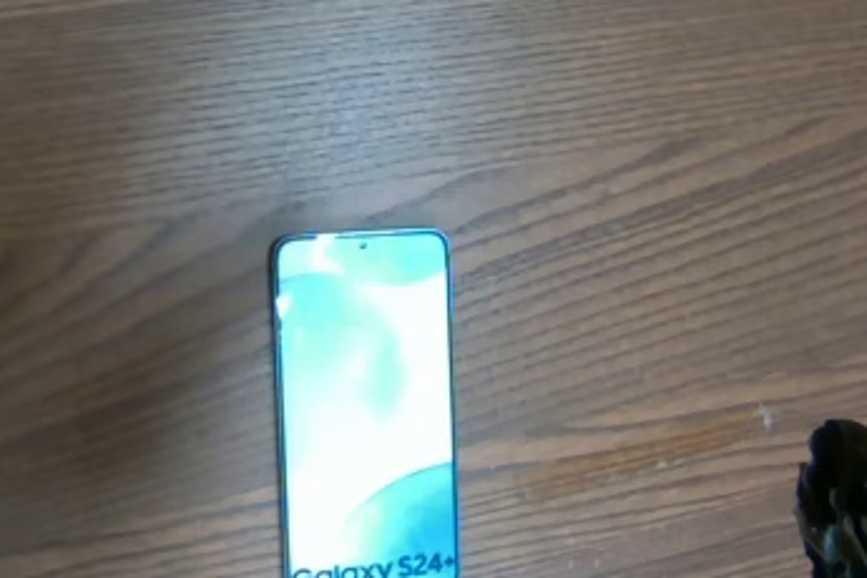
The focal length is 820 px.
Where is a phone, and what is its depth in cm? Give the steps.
Pixel: (360, 285)
Edge pixels: (280, 422), (453, 414)
Size in pixels = sqrt((453 - 280)^2 + (422 - 414)^2) = 173 px
Actual size ≈ 7.4 cm
Depth = focal length * actual size / size in pixels = 820 * 7.4 / 173 = 35.1 cm
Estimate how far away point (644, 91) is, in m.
0.38
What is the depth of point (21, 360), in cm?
32.6
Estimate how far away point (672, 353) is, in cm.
38.0
